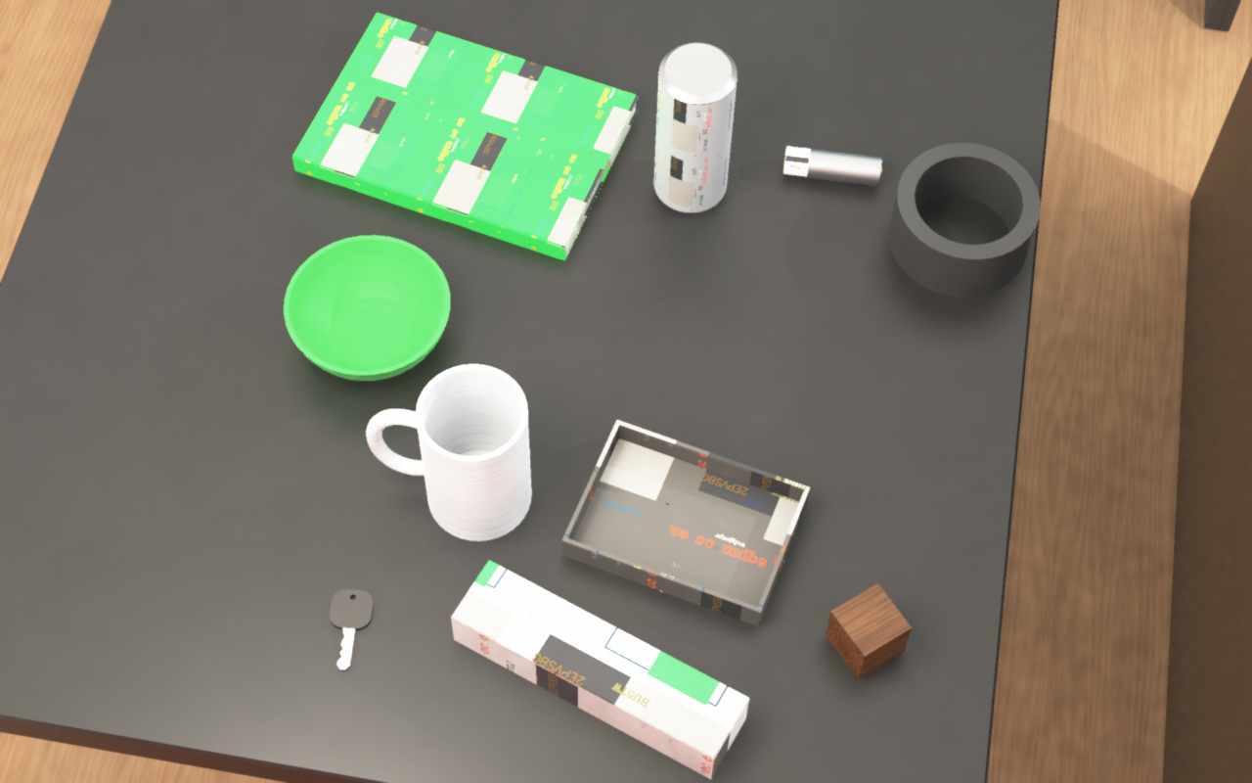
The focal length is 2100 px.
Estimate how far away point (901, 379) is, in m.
1.453
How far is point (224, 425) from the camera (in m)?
1.426
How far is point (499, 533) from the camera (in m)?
1.383
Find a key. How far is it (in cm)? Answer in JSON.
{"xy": [350, 619], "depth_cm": 135.1}
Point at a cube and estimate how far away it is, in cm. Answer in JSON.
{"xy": [868, 630], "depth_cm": 131.7}
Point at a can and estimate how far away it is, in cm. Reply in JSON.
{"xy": [693, 126], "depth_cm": 142.9}
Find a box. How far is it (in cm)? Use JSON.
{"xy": [600, 668], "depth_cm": 130.0}
